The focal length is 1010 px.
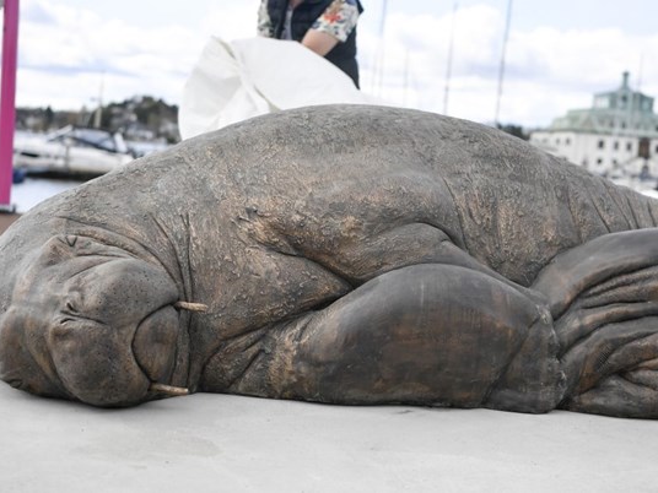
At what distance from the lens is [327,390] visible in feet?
12.1

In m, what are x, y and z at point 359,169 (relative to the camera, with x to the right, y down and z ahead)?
(0.12, -0.30, 3.96)

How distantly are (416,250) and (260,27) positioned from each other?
13.3 ft

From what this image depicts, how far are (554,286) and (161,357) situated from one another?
1.55m

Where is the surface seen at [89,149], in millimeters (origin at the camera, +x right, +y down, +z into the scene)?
(-12032, -4901, 51501)

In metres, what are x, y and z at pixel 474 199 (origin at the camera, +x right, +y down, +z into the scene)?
(0.60, -0.19, 4.12)

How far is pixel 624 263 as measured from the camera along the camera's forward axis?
3924 mm

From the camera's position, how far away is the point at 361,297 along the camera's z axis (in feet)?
12.0

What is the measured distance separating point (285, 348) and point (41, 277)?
35.7 inches

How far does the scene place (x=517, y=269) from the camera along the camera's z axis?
4.11 meters

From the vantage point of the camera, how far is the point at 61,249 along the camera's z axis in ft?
11.9

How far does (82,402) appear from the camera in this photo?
3610 millimetres

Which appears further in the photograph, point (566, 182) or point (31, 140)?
point (31, 140)

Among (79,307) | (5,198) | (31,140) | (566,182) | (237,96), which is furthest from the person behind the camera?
(31,140)

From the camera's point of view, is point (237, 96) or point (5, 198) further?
point (5, 198)

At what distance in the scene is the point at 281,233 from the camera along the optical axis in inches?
153

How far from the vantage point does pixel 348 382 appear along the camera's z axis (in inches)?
144

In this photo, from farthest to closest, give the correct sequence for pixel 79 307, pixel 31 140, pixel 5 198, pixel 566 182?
1. pixel 31 140
2. pixel 5 198
3. pixel 566 182
4. pixel 79 307

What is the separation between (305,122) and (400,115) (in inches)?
16.9

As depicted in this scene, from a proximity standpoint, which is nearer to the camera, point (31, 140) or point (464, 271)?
point (464, 271)

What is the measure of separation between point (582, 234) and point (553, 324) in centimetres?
62

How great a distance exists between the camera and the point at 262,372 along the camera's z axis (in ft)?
12.6

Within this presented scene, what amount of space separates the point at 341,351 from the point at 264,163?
861 millimetres
